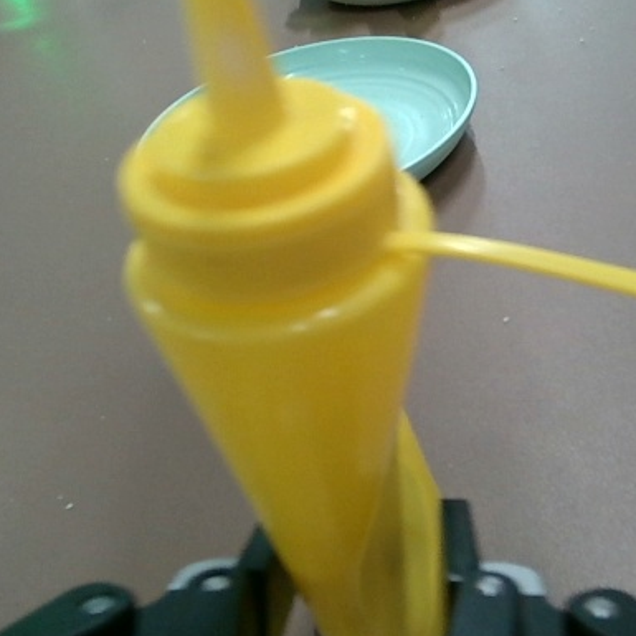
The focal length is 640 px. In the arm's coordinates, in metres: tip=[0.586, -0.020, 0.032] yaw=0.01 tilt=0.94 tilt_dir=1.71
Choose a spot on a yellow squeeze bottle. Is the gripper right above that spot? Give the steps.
Yellow squeeze bottle: at (266, 195)
Where the gripper would land: (399, 588)
Gap right in the picture: about 0.015 m (as if seen from straight overhead; perspective puts the point's pixel left of the landing spot)
Gap up in the picture: about -0.019 m (as if seen from straight overhead; perspective puts the point's pixel above the landing spot)
Picture right, in the arm's axes = (cos(yaw), sin(yaw)) = (cos(0.01), sin(0.01)) = (1.000, 0.010)
Picture up, in the arm's axes = (-sin(yaw), cos(yaw)) = (-0.010, 1.000)
Move = gap right * picture right + gap up * picture up = 0.015 * (1.000, 0.010) + (-0.019) * (-0.010, 1.000) = (0.015, -0.019) m
Goal = tip + move = (0.586, -0.020) + (0.015, -0.019) = (0.601, -0.039) m
Distance to move = sqrt(0.015^2 + (-0.019)^2) = 0.024 m
Lined up (within 0.02 m)? 0.024 >= 0.02, so no
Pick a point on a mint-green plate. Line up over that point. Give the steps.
Mint-green plate: at (413, 80)
Where the gripper would land: (399, 588)
Gap right in the picture: about 0.010 m
Gap up in the picture: about 0.310 m
Picture right, in the arm's axes = (cos(yaw), sin(yaw)) = (cos(0.01), sin(0.01)) = (1.000, 0.010)
Picture up, in the arm's axes = (-sin(yaw), cos(yaw)) = (-0.010, 1.000)
Move = gap right * picture right + gap up * picture up = 0.010 * (1.000, 0.010) + 0.310 * (-0.010, 1.000) = (0.007, 0.310) m
Goal = tip + move = (0.586, -0.020) + (0.007, 0.310) = (0.593, 0.290) m
Distance to move = sqrt(0.007^2 + 0.310^2) = 0.310 m
Lined up before the move (within 0.02 m)? 0.310 >= 0.02, so no
